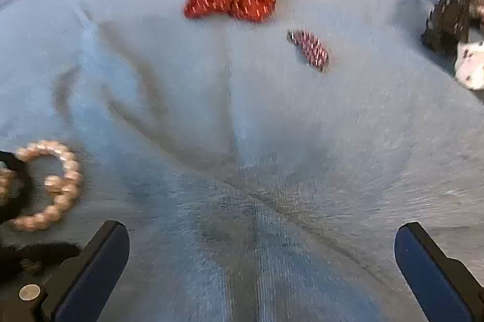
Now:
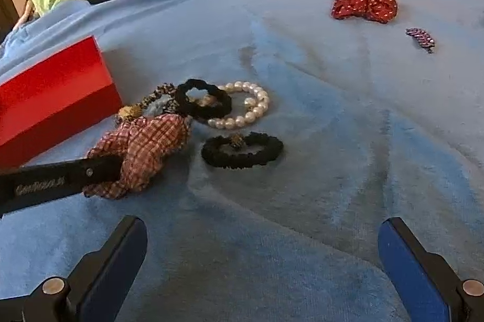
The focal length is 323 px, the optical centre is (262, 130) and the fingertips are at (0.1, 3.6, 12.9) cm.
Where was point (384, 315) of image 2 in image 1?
out of view
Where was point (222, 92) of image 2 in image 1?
[21, 164]
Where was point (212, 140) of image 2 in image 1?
[7, 250]
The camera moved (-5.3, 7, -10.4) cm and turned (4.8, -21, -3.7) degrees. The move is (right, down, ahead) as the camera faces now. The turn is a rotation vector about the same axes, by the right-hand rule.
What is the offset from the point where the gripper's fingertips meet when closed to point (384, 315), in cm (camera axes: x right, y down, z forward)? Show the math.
In image 1: out of view, so can't triangulate
Estimated depth ≈ 14.1 cm
Right of the camera ≈ 6.4 cm
Down from the camera ≈ 9.8 cm
Offset = (right, down, depth) - fingertips = (6.4, 9.8, 14.1) - (0.1, 3.6, 12.9) = (6.3, 6.2, 1.2) cm
Between the fingers? no
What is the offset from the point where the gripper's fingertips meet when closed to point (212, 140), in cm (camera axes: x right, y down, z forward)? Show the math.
In image 1: (7, 250)
Lens distortion: too large to triangulate
Estimated depth ≈ 26.2 cm
Right of the camera = (x - centre x) * depth / focal length = (212 - 262) * 26.2 / 323 = -4.1 cm
Down from the camera = (y - centre y) * depth / focal length = (140 - 130) * 26.2 / 323 = 0.8 cm
Offset = (right, down, depth) - fingertips = (-4.1, 0.8, 26.2) - (0.1, 3.6, 12.9) = (-4.2, -2.8, 13.3) cm
Between the fingers? no
